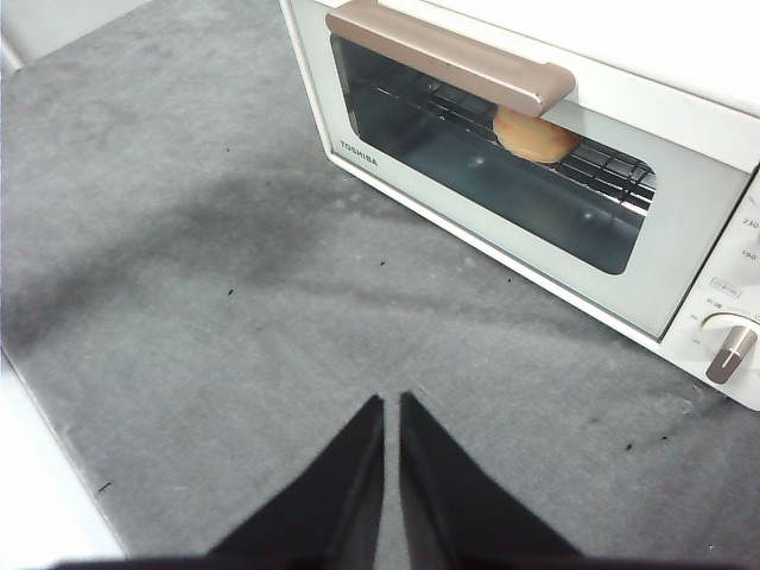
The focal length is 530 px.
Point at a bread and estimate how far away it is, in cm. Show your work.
Pixel: (534, 139)
Endpoints: (493, 123), (569, 152)
Span in pixels = √((569 − 493)² + (152 − 123)²) = 81 px
Actual span ≈ 4.8 cm
Distance = focal length × actual span ÷ span in pixels = 530 × 4.8 ÷ 81 = 31.4 cm
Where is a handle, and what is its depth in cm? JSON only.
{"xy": [520, 83], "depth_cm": 22.9}
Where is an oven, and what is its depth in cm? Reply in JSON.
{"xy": [444, 103], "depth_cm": 47.4}
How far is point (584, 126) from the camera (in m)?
0.251
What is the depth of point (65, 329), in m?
0.420
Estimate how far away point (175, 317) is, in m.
0.414
